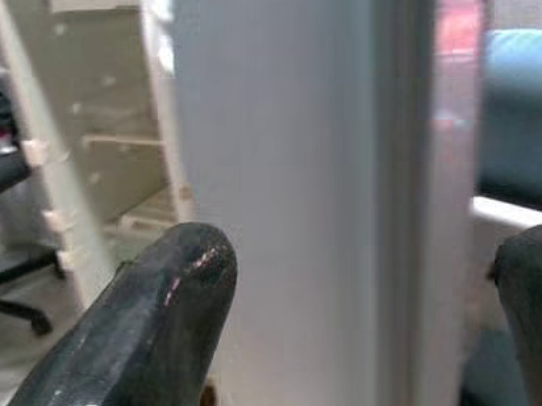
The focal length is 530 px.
Distance of the spot at x=438, y=157 from the lens in meters? Round it.
=> 0.17 meters
Distance from the spot at x=222, y=287 to the spot at x=213, y=19 in meters? Round it.
=> 0.12 meters
From the spot at x=395, y=62, how far is the spot at x=365, y=342 in meters? Round it.
=> 0.12 meters
I want to know how far the spot at x=530, y=367 is from the camera. Report lengths in meters. Round it.
=> 0.08 meters
Depth of the spot at x=395, y=62 from the viewer in meters? Round it.
=> 0.16 meters
Distance of the spot at x=365, y=342 from the lens in meters? Round it.
=> 0.22 meters
Is the distance from the camera to the spot at x=153, y=359 smaller than the distance from the camera to the spot at x=213, y=19? (Y/N)
=> Y
